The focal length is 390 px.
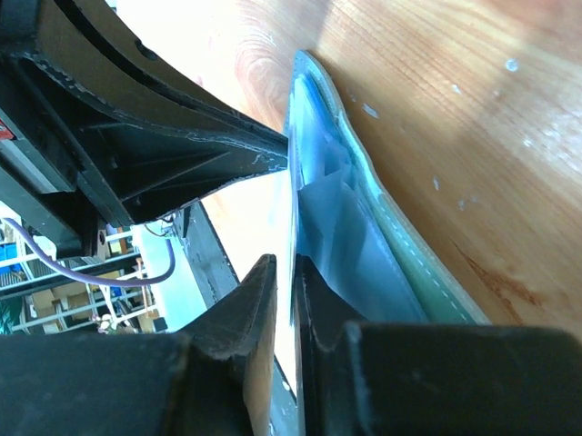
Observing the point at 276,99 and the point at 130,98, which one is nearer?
the point at 130,98

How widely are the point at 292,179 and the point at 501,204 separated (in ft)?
0.287

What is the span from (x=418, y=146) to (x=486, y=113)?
0.083ft

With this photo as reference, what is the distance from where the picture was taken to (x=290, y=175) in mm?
174

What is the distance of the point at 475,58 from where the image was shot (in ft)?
0.340

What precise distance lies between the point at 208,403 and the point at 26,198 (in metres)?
0.109

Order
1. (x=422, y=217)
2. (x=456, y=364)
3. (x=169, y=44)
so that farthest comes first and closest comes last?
1. (x=169, y=44)
2. (x=422, y=217)
3. (x=456, y=364)

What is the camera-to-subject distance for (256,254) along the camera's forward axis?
27.9 cm

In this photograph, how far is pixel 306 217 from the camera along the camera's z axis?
14.6 centimetres

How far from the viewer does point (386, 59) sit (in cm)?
13.1

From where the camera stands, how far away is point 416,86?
0.123 metres

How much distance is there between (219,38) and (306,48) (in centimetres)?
10.5

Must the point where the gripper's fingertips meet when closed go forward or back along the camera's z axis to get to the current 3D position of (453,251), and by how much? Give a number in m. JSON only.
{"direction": "back", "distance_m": 0.024}

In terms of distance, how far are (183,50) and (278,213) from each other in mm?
184

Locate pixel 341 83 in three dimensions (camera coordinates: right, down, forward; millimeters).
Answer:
(20, -54, 154)

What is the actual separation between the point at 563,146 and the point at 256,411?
90mm

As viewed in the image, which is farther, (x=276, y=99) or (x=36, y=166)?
(x=276, y=99)

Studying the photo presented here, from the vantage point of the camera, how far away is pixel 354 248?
0.142m

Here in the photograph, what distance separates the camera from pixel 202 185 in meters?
0.183

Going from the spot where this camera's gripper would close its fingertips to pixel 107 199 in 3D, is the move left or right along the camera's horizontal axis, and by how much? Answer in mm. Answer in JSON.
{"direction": "left", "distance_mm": 63}

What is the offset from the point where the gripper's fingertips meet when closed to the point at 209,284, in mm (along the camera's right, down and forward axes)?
(-75, 52, 252)

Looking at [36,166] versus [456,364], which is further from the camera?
[36,166]

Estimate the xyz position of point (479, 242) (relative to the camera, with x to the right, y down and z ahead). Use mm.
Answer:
(56, 7, 116)

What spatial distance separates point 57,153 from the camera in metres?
0.117

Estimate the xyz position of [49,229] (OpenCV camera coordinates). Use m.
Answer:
(-0.088, 0.004, 0.140)

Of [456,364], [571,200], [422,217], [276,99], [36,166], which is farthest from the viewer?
[276,99]

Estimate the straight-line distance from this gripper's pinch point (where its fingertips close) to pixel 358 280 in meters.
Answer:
0.034
